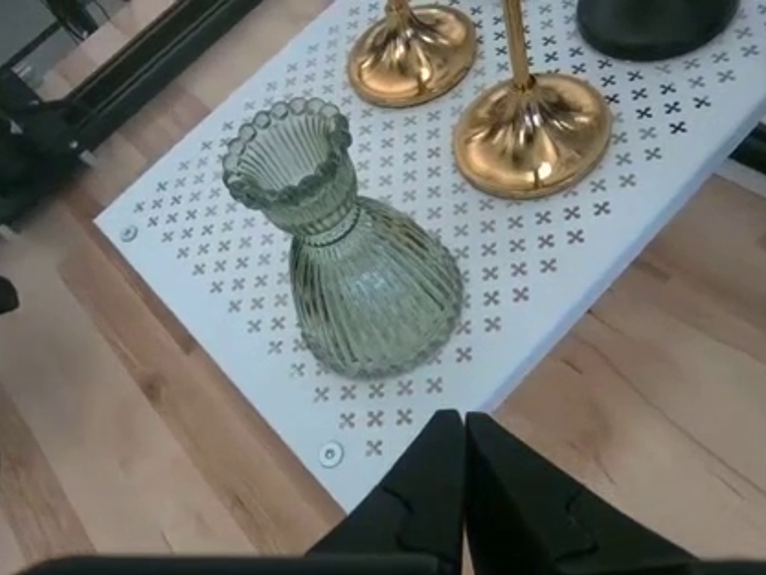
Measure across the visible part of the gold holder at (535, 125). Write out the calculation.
True size ≈ 5.5 cm
Edge pixels: (487, 91), (608, 136)
Size in pixels = √((608 − 487)² + (136 − 91)²) = 129 px
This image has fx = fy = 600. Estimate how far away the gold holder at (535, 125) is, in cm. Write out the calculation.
Distance from the camera = focal length × true size / size in pixels = 600 × 5.5 / 129 = 25.6 cm
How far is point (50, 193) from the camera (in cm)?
59.7
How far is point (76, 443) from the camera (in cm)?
45.3
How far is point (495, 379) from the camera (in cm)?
21.6
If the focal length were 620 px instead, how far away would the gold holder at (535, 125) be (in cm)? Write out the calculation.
Distance from the camera = focal length × true size / size in pixels = 620 × 5.5 / 129 = 26.4 cm
